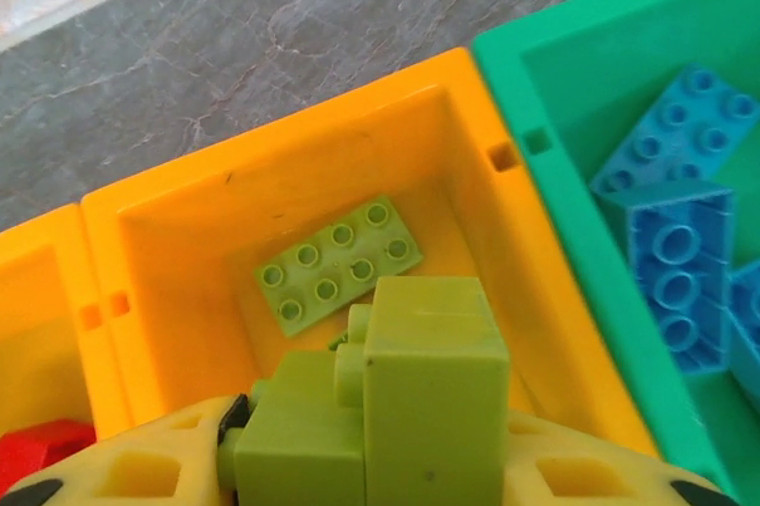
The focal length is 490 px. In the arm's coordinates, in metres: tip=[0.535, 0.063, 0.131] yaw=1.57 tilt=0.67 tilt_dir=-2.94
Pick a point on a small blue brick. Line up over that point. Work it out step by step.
Small blue brick: at (697, 123)
Where the gripper would land: (365, 426)
Gap right in the picture ≈ 0.110 m
Gap up in the picture ≈ 0.094 m
Picture right, in the arm's axes = (cos(yaw), sin(yaw)) = (cos(1.57), sin(1.57)) = (0.001, 1.000)
Picture up, in the arm's axes = (-sin(yaw), cos(yaw)) = (-1.000, 0.001)
Move = gap right × picture right + gap up × picture up = 0.110 × (0.001, 1.000) + 0.094 × (-1.000, 0.001) = (-0.094, 0.110) m
Goal = tip + move = (0.535, 0.063) + (-0.094, 0.110) = (0.441, 0.173) m
Distance to move = √((-0.094)² + 0.110²) = 0.145 m
Lined up already (within 0.02 m)? 0.145 ≥ 0.02, so no
